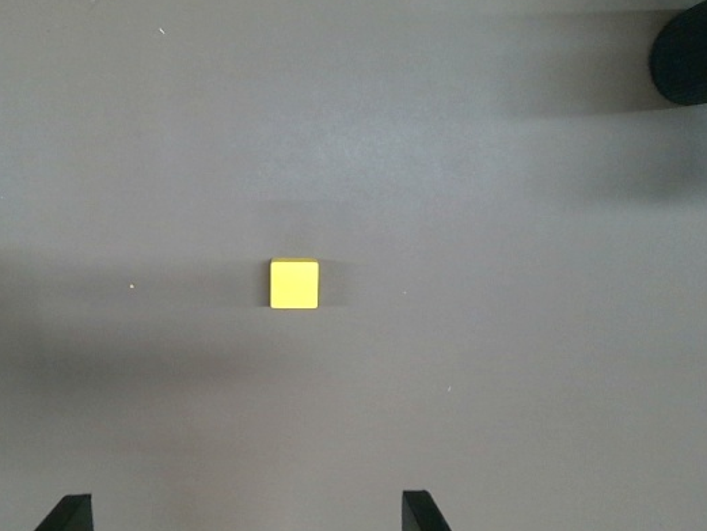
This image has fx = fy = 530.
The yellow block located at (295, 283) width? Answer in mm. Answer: 50 millimeters
